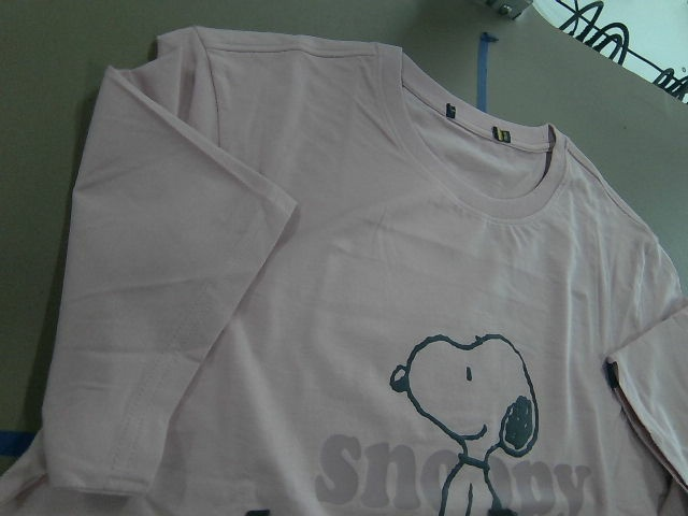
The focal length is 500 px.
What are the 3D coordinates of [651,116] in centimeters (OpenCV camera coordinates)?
(32.5, -15.3, 52.6)

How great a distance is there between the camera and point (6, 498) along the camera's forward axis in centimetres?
20.4

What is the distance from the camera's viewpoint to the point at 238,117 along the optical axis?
298mm

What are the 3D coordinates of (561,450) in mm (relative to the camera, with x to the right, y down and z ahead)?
(153, 134, 352)

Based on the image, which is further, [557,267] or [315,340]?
[557,267]

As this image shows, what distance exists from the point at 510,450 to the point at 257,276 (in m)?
0.20

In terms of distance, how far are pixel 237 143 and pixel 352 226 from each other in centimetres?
8.6

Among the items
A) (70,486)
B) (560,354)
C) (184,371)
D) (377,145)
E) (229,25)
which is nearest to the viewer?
(70,486)

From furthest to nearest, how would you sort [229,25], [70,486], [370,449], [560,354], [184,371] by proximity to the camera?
1. [560,354]
2. [229,25]
3. [370,449]
4. [184,371]
5. [70,486]

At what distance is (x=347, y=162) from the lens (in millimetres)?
327

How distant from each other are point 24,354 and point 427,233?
24.2 cm

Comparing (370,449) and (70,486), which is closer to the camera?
(70,486)

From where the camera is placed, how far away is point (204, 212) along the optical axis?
27.4 cm

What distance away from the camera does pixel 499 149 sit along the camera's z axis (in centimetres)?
39.9

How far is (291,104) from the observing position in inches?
12.53

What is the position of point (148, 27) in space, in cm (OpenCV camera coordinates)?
(-11.2, -13.4, 28.6)

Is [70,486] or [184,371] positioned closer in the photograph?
[70,486]

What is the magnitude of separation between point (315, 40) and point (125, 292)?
8.28 inches

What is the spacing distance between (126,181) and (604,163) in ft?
1.35

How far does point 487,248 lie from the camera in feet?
1.20

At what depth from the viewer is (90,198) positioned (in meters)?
0.25

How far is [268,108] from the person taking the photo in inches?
12.20

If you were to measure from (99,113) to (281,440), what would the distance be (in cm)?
19.6
